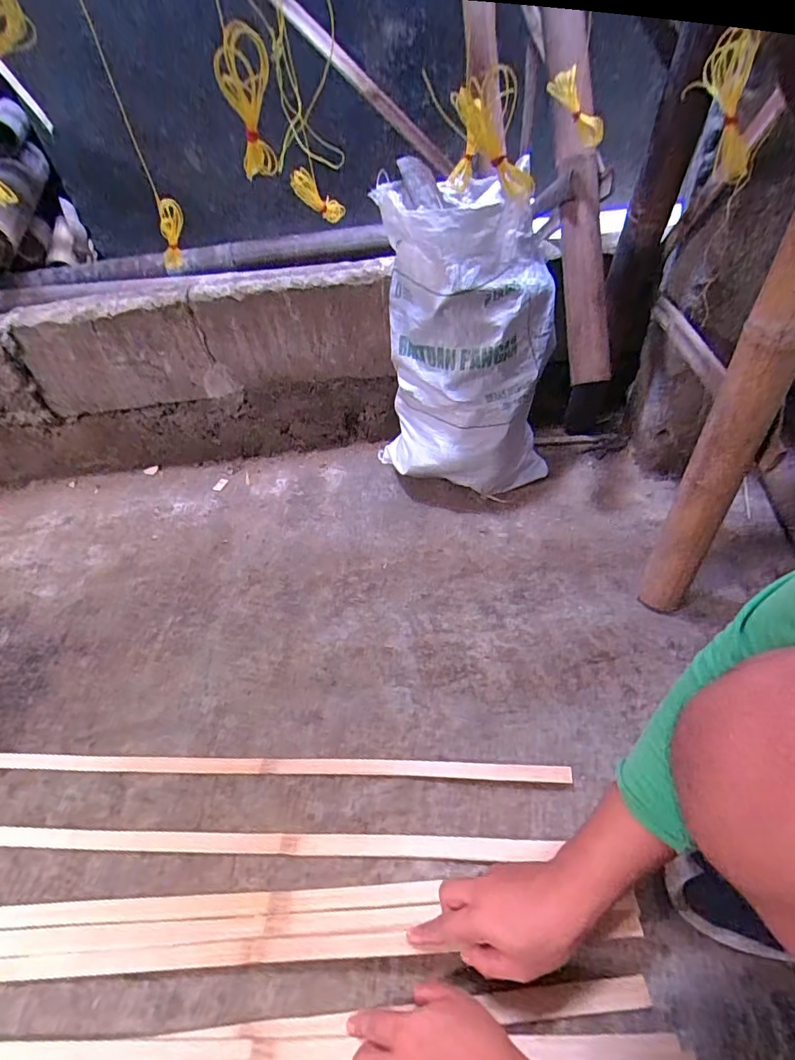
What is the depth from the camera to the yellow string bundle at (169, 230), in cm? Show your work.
Opposite edges: (169, 196), (177, 272)
Real size parallel to the image plane ≈ 9.1 cm
Size in the image = sqrt((177 - 169)^2 + (272 - 196)^2) = 76 px
Focal length ≈ 500 px
Distance from the camera = focal length * real size / size in the image = 500 * 9.1 / 76 = 59.9 cm
